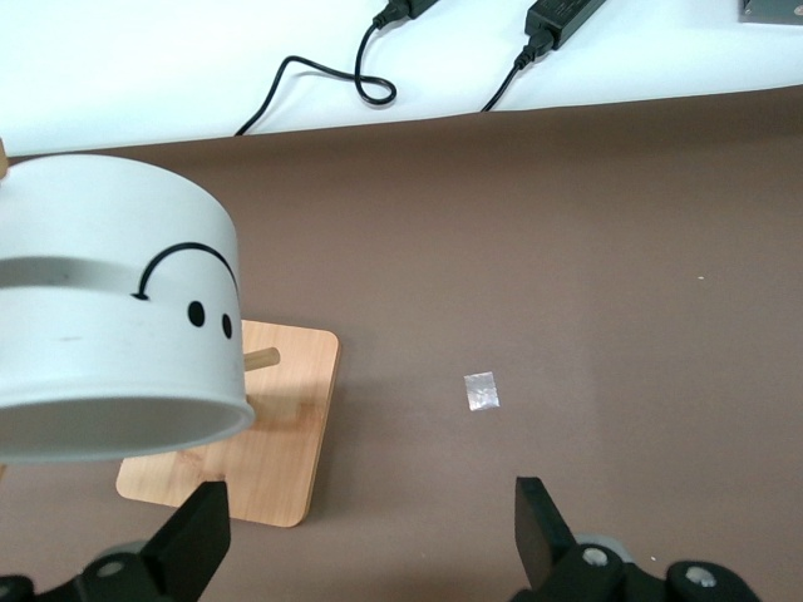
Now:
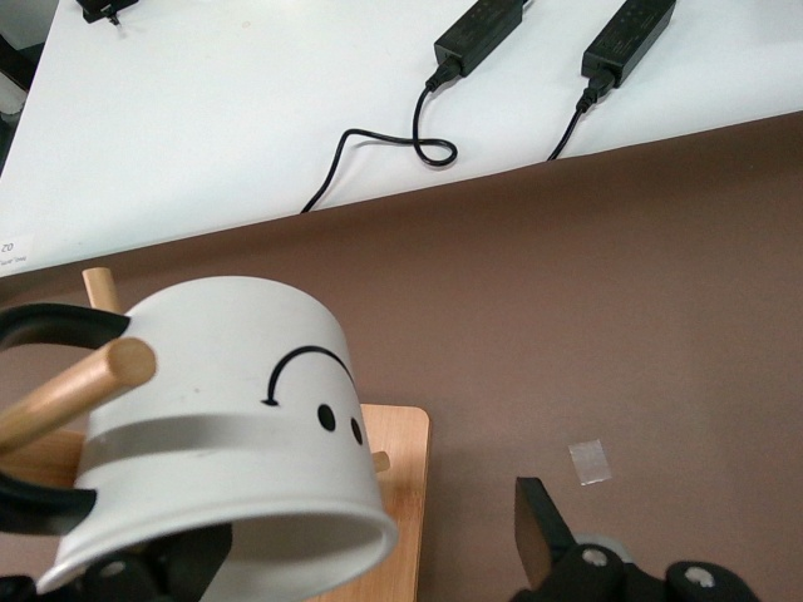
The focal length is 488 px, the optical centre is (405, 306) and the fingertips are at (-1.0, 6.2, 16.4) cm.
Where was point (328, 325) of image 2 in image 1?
[218, 224]
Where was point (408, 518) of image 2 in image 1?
[309, 431]
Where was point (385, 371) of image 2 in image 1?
[303, 296]
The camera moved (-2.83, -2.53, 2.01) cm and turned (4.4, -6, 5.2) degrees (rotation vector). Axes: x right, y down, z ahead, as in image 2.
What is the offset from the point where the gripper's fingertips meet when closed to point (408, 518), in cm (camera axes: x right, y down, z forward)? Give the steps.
Match in image 1: (309, 431)
Lens distortion: small
Corrected for the turn = (309, 431) rotated by (-4.4, 6, -5.2) degrees = (373, 476)
Disparity in y = 476 - 518 = -42 px
Pixels from centre = 476 - 306 = 170 px
Depth = (focal length * move down - pixels from centre * move ahead) / disparity = (488 * (-2.53) - 170 * 2.01) / (-42) = (-1234.64 - 341.7) / (-42) = -1576.34 / (-42) = 37.5 cm
Right of the camera ≈ 0.2 cm
Down from the camera ≈ 16.4 cm
From the fingertips = (right, down, depth) - fingertips = (0.2, 16.4, 37.5) - (-1.0, 6.2, 16.4) = (1.2, 10.2, 21.1) cm
Between the fingers? no
